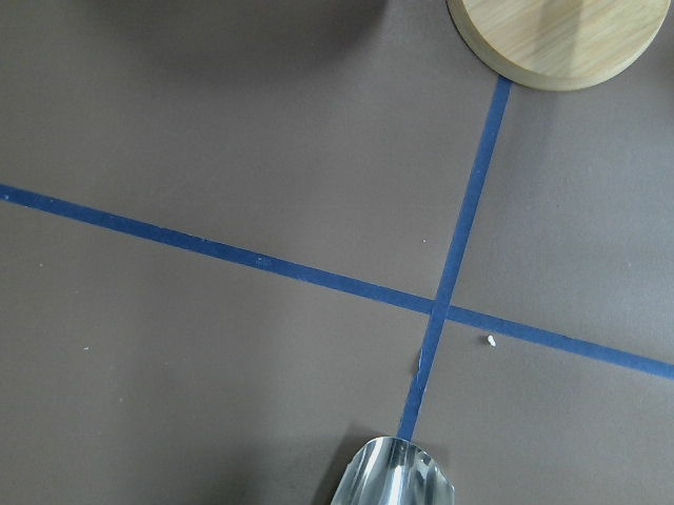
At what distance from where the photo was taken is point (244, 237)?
0.314 m

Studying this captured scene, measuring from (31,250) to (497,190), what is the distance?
0.303m

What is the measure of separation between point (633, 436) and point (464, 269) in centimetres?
16.2

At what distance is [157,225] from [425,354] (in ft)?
0.633

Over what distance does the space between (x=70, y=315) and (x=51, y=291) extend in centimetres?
1.9

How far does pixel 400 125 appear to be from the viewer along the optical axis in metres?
0.316

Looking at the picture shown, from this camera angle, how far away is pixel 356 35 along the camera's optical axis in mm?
314

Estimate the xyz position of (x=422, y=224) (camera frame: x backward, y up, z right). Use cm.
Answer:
(-31.8, 1.7, 5.5)

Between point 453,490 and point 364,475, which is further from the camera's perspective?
point 453,490

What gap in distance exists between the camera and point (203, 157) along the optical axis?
0.312 metres

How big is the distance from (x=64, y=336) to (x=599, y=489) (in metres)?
0.368

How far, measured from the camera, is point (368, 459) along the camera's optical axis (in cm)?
30.5

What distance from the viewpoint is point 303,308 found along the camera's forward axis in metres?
0.317

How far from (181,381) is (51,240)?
122 mm

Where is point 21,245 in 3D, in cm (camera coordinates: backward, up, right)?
(-30.8, 0.3, -20.1)

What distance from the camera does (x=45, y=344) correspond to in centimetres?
31.0

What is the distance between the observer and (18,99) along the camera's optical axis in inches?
12.05

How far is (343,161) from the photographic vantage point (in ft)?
1.035

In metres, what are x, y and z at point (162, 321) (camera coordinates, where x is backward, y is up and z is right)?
(-0.313, -0.045, -0.113)
